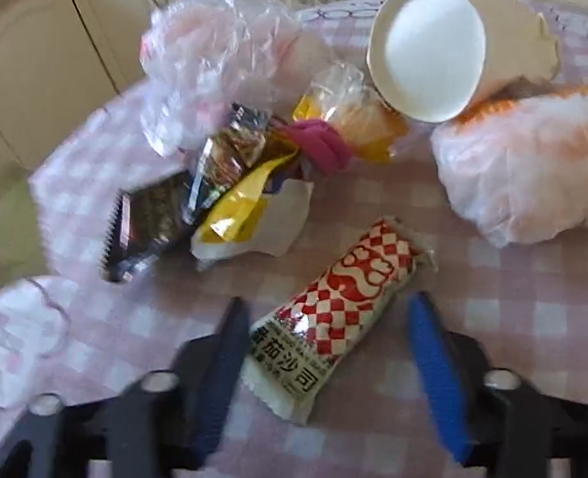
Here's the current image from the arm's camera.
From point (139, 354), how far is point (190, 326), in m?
0.024 meters.

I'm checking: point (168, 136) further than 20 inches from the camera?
Nope.

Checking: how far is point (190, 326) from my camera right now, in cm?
14.1 centimeters.

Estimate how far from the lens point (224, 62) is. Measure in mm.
182 millimeters.

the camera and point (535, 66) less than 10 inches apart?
Yep.

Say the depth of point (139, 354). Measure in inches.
5.4 inches.

